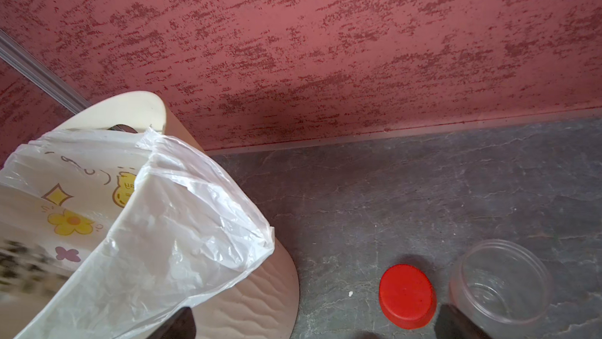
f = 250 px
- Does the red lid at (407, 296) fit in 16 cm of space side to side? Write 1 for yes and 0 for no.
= 1
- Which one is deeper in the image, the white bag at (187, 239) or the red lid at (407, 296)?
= red lid
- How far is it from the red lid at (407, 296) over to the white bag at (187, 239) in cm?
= 26.6
